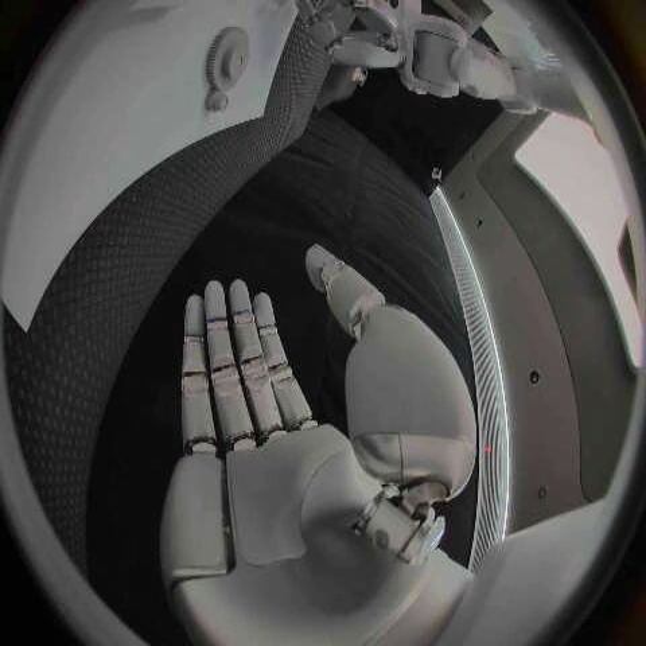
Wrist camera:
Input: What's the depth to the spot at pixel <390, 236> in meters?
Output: 1.18
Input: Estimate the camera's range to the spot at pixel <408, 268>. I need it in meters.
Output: 1.12
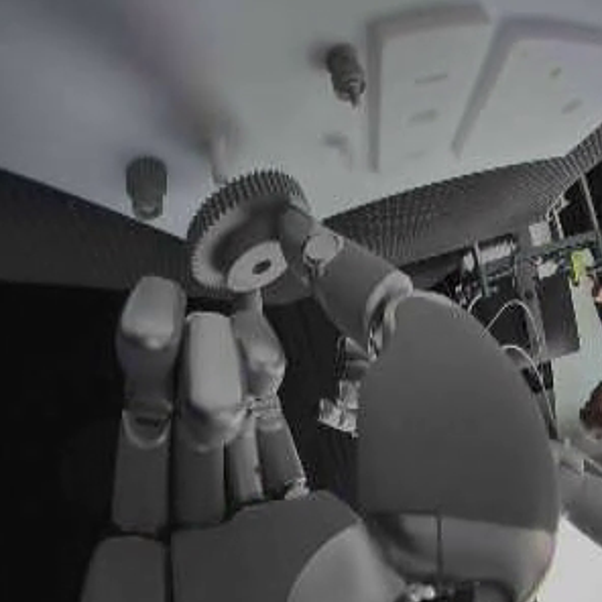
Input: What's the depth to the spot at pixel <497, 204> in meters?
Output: 0.31
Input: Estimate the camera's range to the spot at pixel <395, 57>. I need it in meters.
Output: 0.10
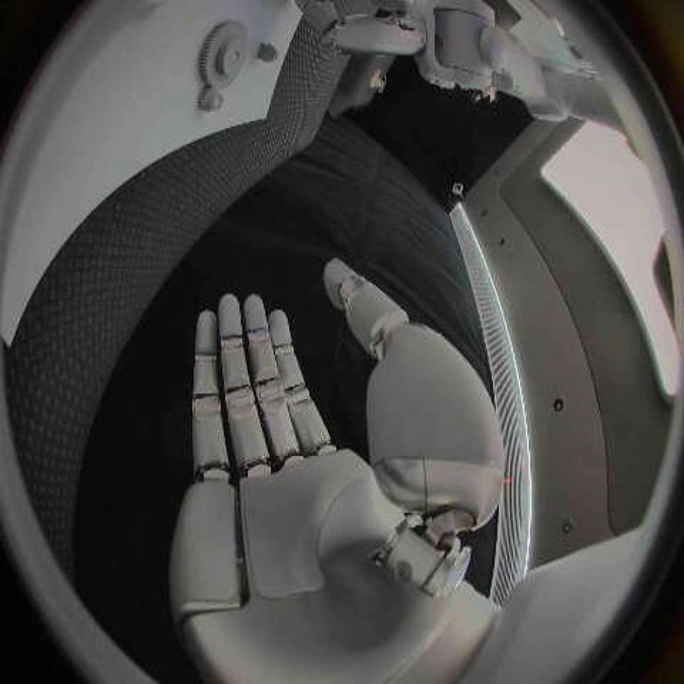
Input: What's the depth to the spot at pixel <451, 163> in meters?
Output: 2.04
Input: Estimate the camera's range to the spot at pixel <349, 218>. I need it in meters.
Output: 1.02
